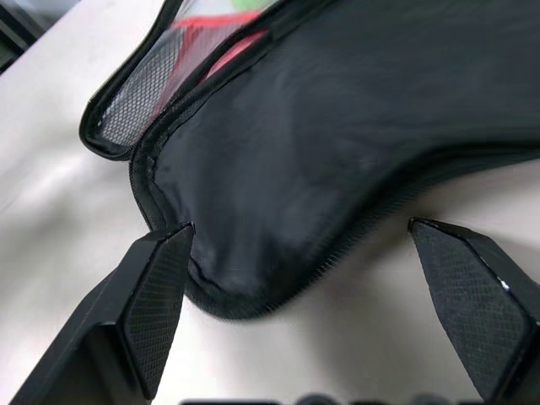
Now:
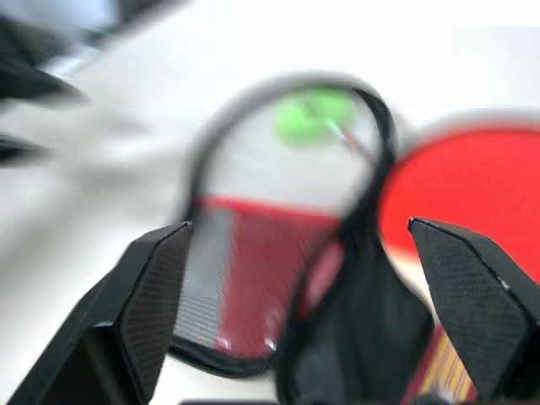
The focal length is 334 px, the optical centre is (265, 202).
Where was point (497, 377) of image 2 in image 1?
on the gripper
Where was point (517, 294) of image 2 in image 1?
on the gripper
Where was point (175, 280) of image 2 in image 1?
on the gripper
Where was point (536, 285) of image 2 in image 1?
on the gripper
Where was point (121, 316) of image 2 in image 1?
on the gripper
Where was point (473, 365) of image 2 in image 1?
on the gripper
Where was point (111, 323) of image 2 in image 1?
on the gripper
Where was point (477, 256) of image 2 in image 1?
on the gripper
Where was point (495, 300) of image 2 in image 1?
on the gripper
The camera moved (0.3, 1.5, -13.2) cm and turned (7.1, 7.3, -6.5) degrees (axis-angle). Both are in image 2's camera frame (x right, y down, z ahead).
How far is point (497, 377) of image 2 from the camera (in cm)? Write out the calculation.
In image 1: it moves with the camera, so can't triangulate
Depth by eye ≈ 6.7 cm
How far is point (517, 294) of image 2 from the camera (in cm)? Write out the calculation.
In image 1: it moves with the camera, so can't triangulate
Depth by eye ≈ 6.2 cm
